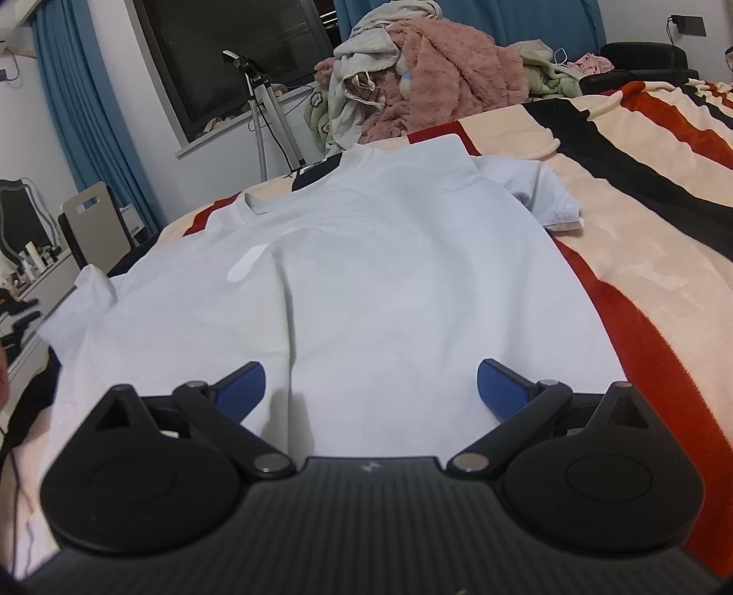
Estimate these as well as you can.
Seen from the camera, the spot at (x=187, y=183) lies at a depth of 62.9 inches.
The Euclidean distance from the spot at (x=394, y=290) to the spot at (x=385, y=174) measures 8.4 inches.
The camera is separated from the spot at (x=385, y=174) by 15.2 inches.
